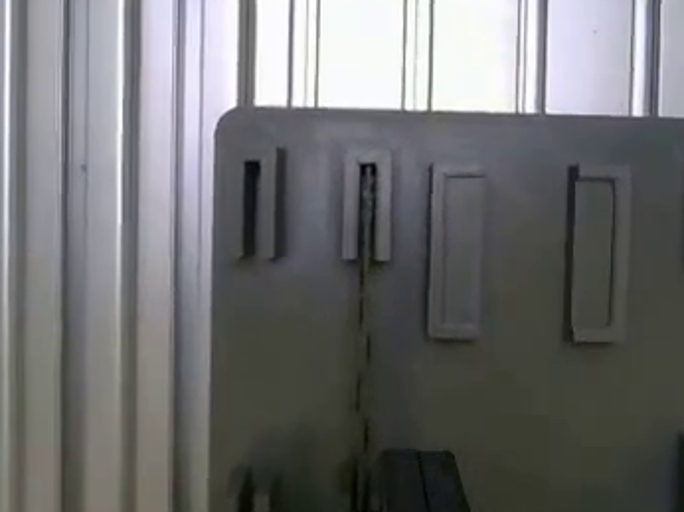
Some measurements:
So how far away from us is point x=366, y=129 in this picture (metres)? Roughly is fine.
around 0.26 metres
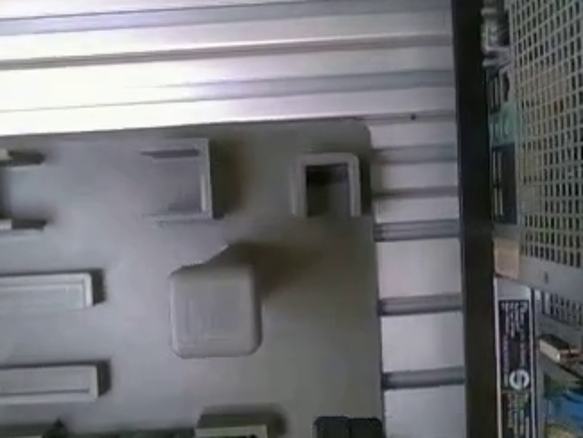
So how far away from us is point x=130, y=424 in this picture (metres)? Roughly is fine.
around 0.37 metres
